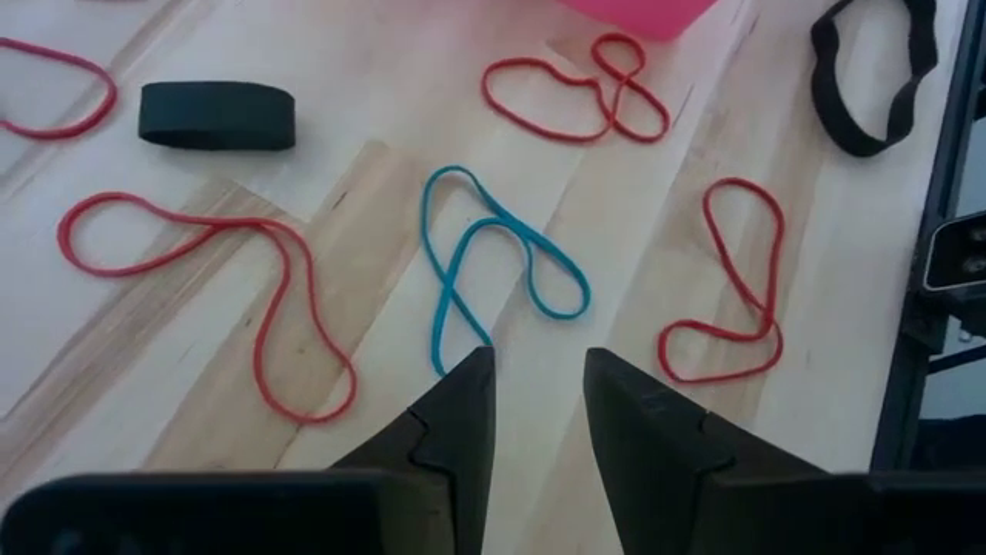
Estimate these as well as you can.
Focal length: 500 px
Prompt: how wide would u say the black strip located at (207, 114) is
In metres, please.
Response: 0.026 metres

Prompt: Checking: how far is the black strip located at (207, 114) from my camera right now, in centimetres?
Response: 18.7 centimetres

